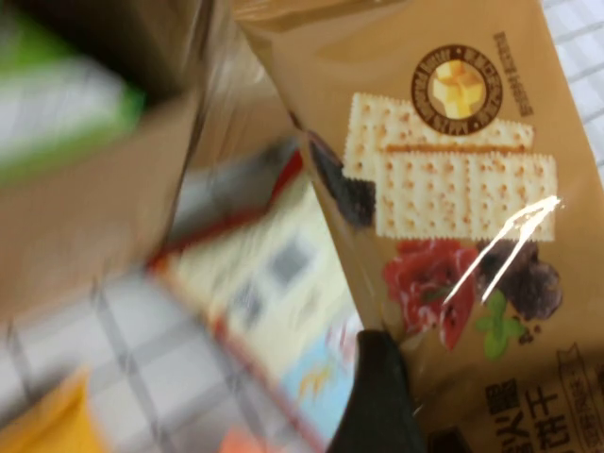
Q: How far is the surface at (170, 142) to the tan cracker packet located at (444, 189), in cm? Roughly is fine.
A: 16 cm
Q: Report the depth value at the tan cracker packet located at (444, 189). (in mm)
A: 112 mm.
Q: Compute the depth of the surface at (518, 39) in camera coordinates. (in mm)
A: I'd say 117 mm.
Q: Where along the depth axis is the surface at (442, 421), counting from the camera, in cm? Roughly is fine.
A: 11 cm from the camera.
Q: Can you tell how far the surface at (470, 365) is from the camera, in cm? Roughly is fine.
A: It's roughly 11 cm from the lens.
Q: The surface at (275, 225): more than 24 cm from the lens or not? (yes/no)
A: Yes
